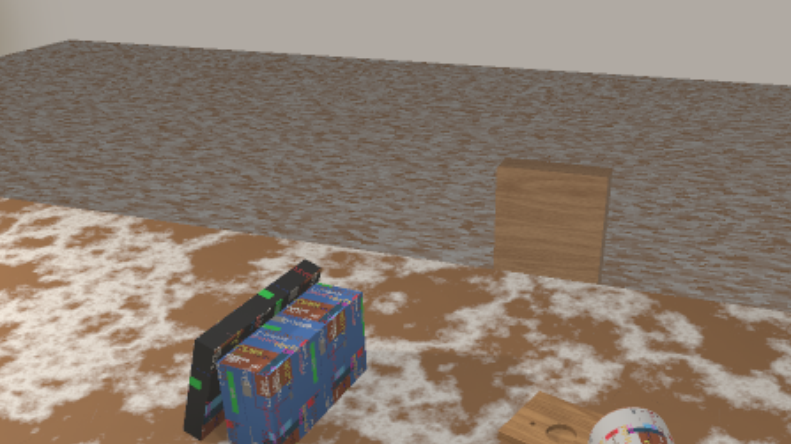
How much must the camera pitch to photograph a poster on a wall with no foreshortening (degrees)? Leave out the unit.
23

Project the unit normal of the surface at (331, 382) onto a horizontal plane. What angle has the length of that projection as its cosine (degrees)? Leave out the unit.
0

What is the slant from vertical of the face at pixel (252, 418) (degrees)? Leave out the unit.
0

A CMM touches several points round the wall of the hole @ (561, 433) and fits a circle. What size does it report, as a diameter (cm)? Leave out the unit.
2

